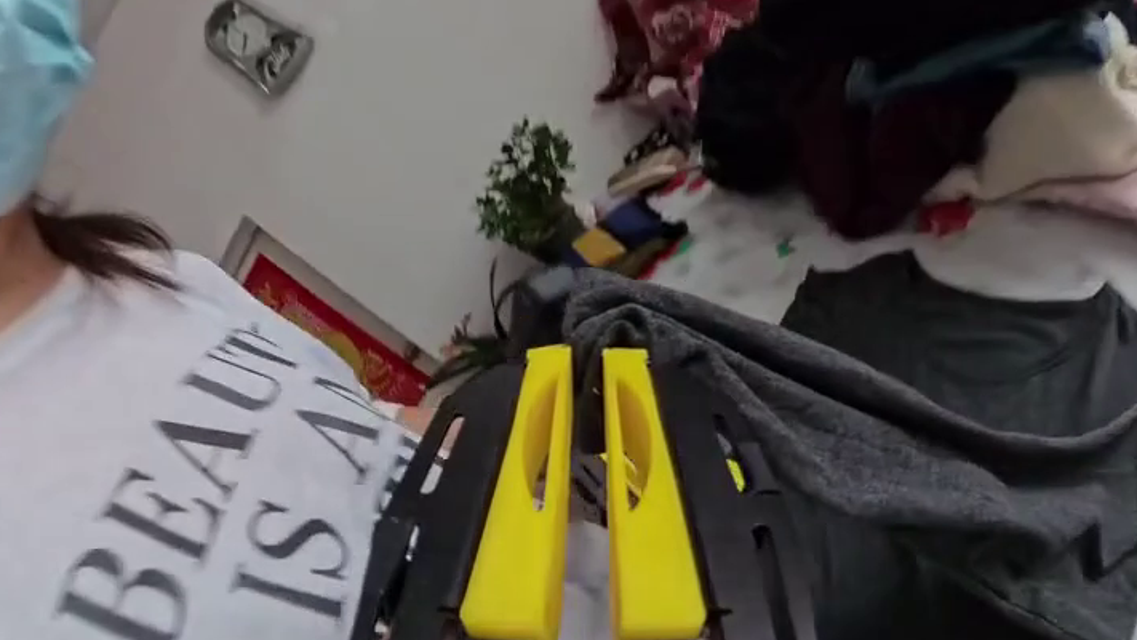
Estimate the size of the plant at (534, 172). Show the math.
Actual span: about 42.4 cm
Edge pixels: (507, 243), (552, 128)
Span in pixels = sqrt((552 - 507)^2 + (243 - 128)^2) = 123 px
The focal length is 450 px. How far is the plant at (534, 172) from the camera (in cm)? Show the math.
Depth = focal length * actual span / span in pixels = 450 * 42.4 / 123 = 155.1 cm
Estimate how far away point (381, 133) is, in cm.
178.9
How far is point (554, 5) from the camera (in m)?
1.638
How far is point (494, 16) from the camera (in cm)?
163.3
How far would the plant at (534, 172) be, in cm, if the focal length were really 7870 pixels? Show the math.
Depth = focal length * actual span / span in pixels = 7870 * 42.4 / 123 = 2712.9 cm
